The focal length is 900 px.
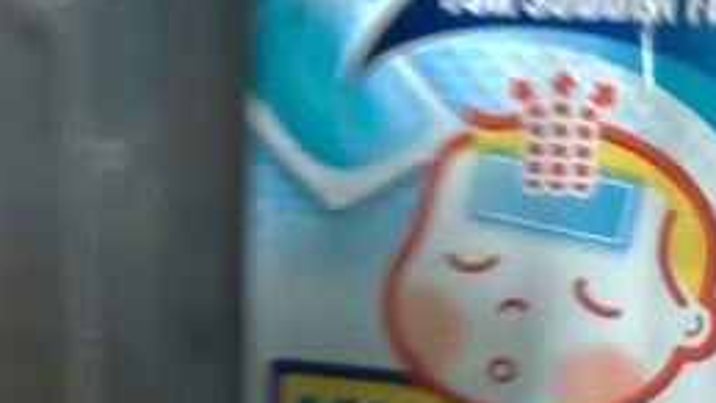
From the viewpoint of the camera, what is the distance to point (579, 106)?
0.499ft

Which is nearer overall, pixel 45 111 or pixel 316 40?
pixel 316 40

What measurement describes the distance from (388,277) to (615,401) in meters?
0.046

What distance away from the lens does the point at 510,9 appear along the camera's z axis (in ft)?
0.506

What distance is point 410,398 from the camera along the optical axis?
16.1 cm

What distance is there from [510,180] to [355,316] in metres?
0.037

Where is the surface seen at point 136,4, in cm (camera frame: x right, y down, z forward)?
(-4.7, -4.4, 21.6)

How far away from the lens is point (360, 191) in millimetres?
163

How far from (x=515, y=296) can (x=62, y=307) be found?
0.122 metres

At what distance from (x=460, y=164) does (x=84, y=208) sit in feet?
0.343

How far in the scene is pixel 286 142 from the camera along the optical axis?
0.166 m

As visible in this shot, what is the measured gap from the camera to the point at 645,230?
15.0cm

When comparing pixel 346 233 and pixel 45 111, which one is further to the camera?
pixel 45 111

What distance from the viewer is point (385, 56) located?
161 millimetres

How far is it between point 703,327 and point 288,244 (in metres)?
0.075

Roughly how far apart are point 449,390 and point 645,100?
6.2cm

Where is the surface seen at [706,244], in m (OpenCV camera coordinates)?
(0.060, 0.007, 0.147)

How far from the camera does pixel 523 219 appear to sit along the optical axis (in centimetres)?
15.5

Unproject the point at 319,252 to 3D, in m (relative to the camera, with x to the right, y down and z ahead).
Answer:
(-0.006, 0.009, 0.165)

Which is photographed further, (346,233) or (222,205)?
(222,205)

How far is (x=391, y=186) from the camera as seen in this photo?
0.530ft
